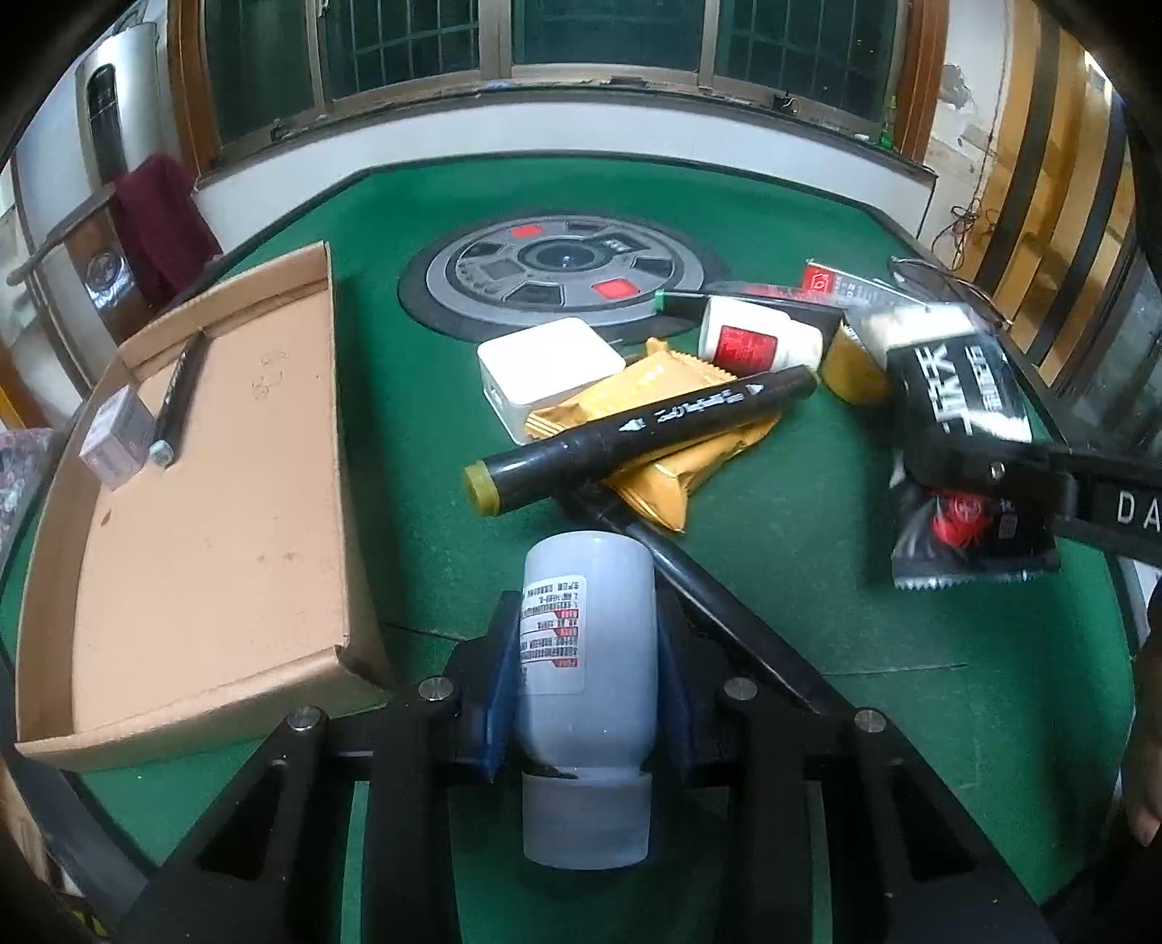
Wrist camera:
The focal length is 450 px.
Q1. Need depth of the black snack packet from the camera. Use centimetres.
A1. Roughly 10.9 centimeters

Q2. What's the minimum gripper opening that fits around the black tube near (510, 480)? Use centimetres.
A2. Roughly 1.4 centimeters

